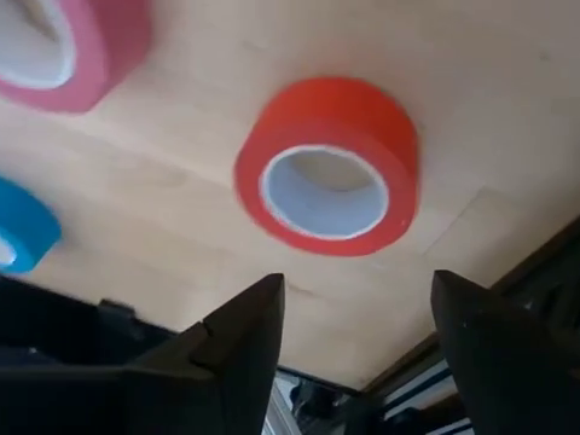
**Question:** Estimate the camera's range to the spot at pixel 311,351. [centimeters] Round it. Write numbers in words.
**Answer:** twenty-nine centimetres

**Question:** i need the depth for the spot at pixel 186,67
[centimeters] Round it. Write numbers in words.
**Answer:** fourteen centimetres

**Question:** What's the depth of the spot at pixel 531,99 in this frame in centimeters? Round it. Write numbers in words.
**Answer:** eleven centimetres

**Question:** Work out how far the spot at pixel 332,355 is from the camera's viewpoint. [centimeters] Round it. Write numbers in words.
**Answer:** twenty-eight centimetres

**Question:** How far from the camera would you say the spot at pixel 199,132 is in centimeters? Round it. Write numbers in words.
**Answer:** sixteen centimetres

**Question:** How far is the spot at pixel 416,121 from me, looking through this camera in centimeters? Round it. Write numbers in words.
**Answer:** twelve centimetres

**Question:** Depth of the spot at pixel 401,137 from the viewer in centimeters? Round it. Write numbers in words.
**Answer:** eleven centimetres

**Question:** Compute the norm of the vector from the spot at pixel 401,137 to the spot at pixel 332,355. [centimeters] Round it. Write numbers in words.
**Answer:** twenty-one centimetres

